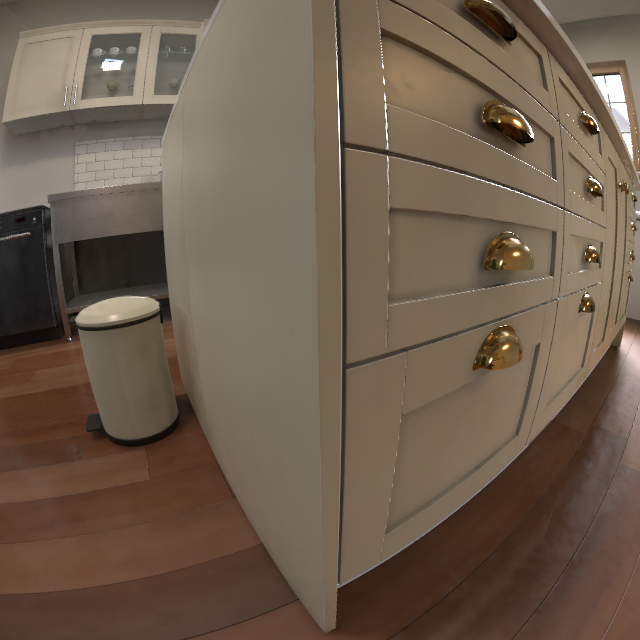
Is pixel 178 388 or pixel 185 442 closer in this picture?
pixel 185 442

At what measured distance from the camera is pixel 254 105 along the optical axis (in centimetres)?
23.8

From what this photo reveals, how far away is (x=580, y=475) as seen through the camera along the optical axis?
56.9cm

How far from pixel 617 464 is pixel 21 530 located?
1.443 m

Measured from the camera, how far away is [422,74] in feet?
0.696

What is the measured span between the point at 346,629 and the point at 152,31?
3159 millimetres

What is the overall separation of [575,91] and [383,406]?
72.1cm

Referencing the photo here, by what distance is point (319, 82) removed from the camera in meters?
0.164

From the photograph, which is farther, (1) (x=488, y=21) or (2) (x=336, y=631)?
(2) (x=336, y=631)

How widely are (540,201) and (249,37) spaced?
0.390 m

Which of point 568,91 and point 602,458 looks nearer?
point 568,91

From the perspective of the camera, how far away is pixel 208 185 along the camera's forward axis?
39.8 centimetres

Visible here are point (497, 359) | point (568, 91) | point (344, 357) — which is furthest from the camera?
point (568, 91)

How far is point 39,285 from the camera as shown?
4.813ft

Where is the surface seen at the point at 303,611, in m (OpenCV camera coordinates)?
(-0.025, 0.450, 0.369)

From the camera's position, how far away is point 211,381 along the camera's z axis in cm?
57.0

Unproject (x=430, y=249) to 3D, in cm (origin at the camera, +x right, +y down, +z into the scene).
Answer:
(9.0, -5.7, 25.4)

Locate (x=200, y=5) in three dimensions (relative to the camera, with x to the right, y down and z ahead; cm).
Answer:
(-108.5, -285.6, 187.9)

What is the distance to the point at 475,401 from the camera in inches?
13.97

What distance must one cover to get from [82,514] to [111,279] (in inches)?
85.32

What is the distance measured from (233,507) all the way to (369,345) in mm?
565

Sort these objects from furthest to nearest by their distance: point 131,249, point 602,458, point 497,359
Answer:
1. point 131,249
2. point 602,458
3. point 497,359

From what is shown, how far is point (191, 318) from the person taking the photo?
0.664m
